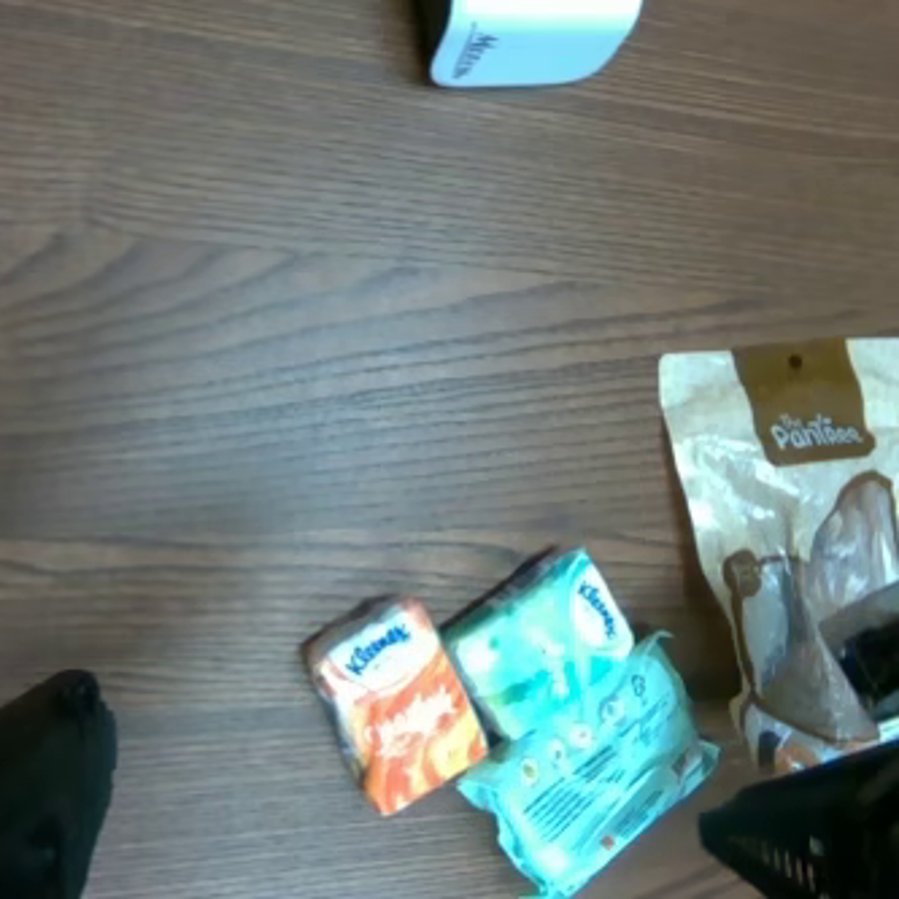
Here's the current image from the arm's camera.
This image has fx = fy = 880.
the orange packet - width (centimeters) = 5.2
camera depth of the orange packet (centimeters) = 35.3
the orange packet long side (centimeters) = 7.9
